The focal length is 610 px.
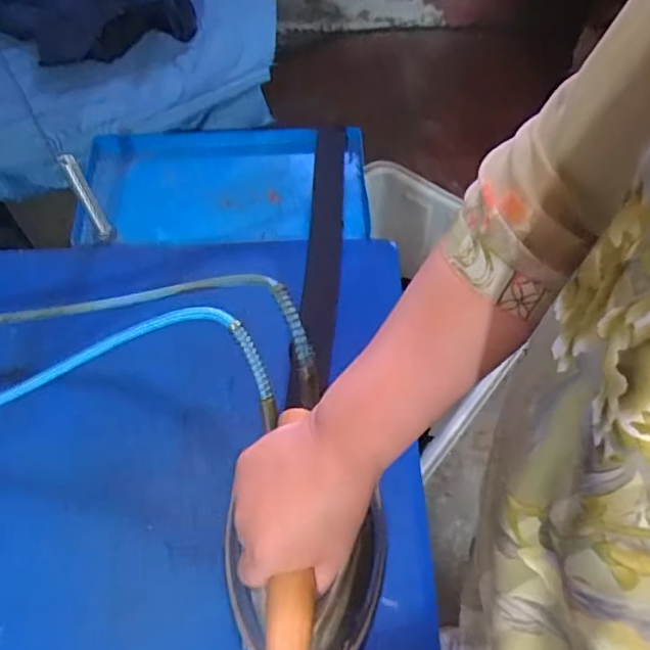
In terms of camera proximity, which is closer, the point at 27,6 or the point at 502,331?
the point at 502,331

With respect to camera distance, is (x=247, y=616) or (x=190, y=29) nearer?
(x=247, y=616)

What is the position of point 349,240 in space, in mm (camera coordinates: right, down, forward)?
(27, -95, 684)

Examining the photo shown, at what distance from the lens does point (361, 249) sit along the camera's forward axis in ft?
2.251

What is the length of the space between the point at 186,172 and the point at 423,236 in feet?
2.396

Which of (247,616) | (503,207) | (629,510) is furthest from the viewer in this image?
(247,616)

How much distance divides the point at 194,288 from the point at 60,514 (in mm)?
230

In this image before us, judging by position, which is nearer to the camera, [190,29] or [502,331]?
[502,331]

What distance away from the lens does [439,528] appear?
4.290 feet

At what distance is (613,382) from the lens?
0.651 feet

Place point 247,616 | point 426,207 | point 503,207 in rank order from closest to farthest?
1. point 503,207
2. point 247,616
3. point 426,207

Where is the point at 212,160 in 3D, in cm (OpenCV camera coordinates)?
(-14.0, -20.3, 74.8)

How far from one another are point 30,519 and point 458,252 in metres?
0.429

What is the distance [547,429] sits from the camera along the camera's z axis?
0.227 m

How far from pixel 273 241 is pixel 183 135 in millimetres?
219

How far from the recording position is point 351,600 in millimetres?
476

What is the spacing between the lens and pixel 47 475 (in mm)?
549

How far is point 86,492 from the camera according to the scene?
0.540 m

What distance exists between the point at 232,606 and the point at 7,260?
44.8 centimetres

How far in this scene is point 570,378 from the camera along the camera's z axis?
21.8 cm

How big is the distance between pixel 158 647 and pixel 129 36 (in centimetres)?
77.5

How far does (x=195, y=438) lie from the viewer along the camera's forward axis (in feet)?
1.828

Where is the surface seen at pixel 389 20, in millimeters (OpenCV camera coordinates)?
(240, -1124, 2237)
